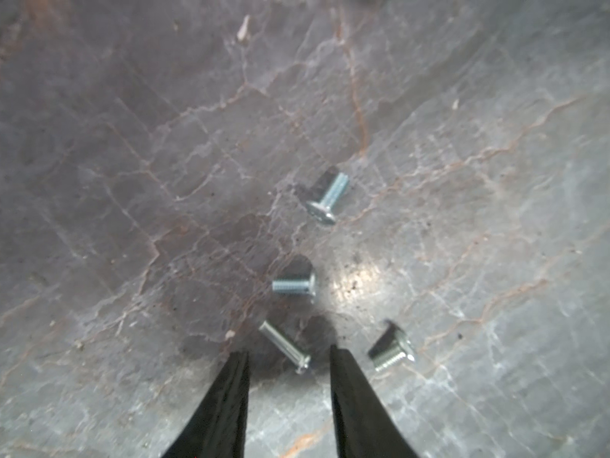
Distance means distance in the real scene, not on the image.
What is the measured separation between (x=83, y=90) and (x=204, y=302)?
0.236 ft

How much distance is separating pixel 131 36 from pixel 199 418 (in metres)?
0.099

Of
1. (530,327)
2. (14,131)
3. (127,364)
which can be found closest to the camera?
(14,131)

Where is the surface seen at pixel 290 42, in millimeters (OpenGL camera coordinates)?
(-5, 53, -77)

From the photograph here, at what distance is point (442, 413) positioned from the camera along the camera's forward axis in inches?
4.59

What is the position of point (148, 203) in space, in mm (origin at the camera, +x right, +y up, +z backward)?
(-51, 8, -79)

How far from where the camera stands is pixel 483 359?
4.50 inches

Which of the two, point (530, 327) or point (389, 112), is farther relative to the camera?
point (530, 327)

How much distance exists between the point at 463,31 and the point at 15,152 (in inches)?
5.66

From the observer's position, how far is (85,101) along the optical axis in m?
0.070

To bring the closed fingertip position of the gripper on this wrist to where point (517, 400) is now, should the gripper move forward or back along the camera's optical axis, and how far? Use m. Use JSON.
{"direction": "forward", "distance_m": 0.026}

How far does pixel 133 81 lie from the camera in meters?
0.071

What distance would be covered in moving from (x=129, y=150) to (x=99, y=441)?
0.103 m

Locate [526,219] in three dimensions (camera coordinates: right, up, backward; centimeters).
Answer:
(8.3, 0.3, -10.4)

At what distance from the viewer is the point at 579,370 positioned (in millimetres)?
124

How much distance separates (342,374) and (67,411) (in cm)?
10.1

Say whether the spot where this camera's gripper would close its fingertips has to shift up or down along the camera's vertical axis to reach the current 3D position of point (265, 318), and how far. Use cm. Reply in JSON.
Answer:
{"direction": "up", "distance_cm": 1.7}

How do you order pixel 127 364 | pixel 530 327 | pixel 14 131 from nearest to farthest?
pixel 14 131 < pixel 127 364 < pixel 530 327

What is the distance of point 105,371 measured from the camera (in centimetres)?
8.8

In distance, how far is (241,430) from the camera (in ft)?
0.288

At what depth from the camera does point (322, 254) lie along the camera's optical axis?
9.3 centimetres

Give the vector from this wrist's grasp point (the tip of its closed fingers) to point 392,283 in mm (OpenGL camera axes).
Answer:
(40, 29, -3)

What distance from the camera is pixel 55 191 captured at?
0.073m

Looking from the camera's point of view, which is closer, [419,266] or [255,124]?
[255,124]

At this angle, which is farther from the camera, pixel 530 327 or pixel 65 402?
pixel 530 327

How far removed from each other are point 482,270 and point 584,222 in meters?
0.044

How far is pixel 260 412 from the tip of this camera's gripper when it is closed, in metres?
0.023
